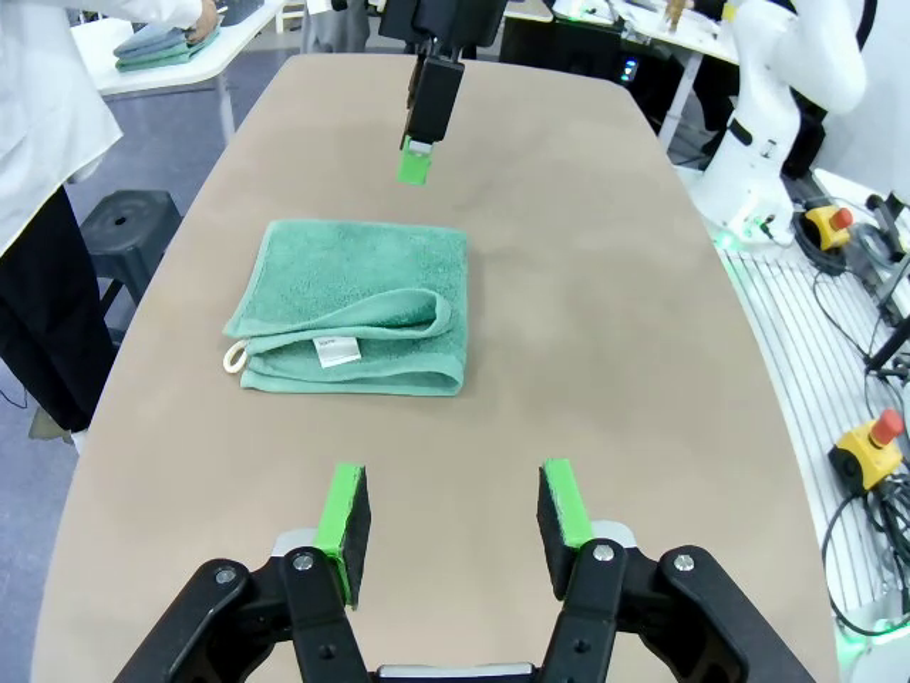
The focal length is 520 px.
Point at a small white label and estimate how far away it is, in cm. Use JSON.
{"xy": [333, 349], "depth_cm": 39.8}
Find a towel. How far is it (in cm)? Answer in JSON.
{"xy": [405, 330], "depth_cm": 39.9}
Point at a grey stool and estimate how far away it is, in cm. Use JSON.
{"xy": [128, 231], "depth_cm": 111.2}
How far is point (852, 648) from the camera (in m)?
0.39
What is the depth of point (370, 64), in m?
0.75
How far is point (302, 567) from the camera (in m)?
0.10
